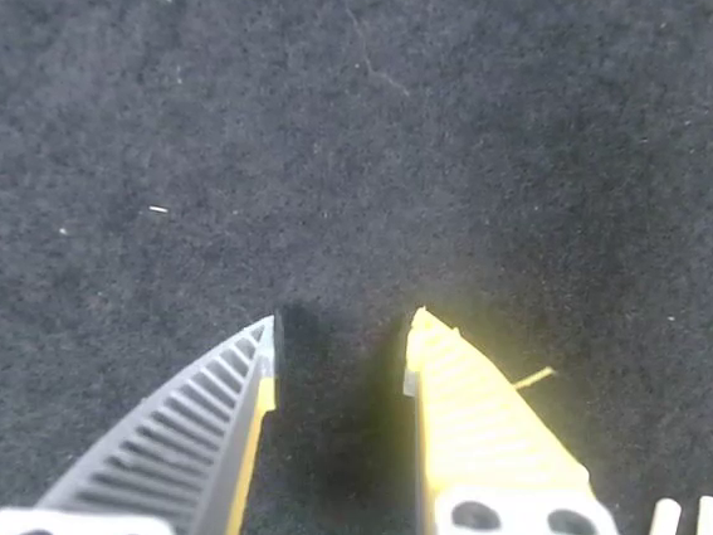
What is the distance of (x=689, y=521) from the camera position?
6.14 inches

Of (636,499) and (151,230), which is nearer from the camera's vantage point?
(151,230)

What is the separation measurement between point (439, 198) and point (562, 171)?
28mm

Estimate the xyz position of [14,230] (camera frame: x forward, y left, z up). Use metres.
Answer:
(0.111, 0.067, 0.007)

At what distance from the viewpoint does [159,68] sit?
106 millimetres

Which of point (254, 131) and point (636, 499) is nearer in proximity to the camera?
point (254, 131)

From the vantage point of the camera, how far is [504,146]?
0.396 feet

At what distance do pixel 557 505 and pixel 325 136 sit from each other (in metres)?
0.08

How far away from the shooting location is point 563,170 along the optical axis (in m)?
0.12

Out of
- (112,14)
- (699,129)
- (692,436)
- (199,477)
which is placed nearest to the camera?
(199,477)

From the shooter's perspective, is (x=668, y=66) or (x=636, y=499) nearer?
(x=668, y=66)

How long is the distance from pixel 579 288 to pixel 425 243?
0.126 ft

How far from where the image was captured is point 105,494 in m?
0.08

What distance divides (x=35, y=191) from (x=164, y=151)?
26 mm

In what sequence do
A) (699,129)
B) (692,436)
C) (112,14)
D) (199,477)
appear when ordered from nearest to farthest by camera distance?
(199,477)
(112,14)
(699,129)
(692,436)

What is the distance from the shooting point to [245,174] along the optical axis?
4.49 inches

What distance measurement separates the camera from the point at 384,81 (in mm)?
113

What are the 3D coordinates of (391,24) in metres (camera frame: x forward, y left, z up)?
(0.110, -0.007, 0.047)

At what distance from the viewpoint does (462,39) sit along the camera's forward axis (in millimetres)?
113

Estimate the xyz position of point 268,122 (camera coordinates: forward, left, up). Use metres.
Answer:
(0.112, 0.017, 0.029)

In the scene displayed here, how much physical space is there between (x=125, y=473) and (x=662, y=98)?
124 millimetres

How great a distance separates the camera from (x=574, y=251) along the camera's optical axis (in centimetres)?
13.0

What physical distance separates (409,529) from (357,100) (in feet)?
0.34
